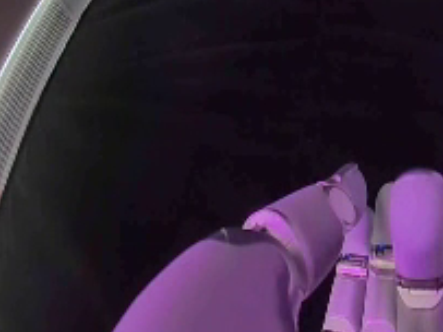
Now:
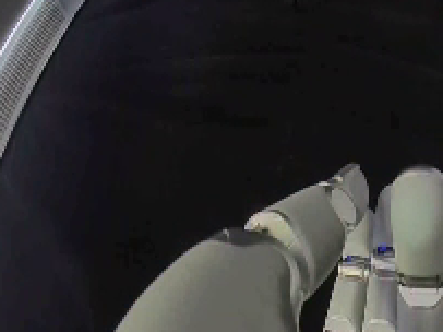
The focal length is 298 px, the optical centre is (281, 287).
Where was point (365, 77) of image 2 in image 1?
[379, 57]
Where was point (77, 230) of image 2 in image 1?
[92, 228]
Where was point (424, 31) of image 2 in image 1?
[436, 9]
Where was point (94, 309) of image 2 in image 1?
[112, 306]
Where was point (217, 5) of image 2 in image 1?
out of view
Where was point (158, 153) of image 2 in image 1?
[171, 146]
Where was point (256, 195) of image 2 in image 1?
[273, 182]
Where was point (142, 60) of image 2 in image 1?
[151, 54]
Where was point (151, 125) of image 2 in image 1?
[163, 118]
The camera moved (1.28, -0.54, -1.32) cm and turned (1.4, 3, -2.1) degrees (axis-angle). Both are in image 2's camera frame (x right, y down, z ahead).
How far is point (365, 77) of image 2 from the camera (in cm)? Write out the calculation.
In image 1: (379, 57)
Lens distortion: too large to triangulate
Depth by eye ≈ 73.9 cm
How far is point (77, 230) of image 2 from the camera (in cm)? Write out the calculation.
In image 1: (92, 228)
Lens distortion: too large to triangulate
Depth by eye ≈ 78.2 cm
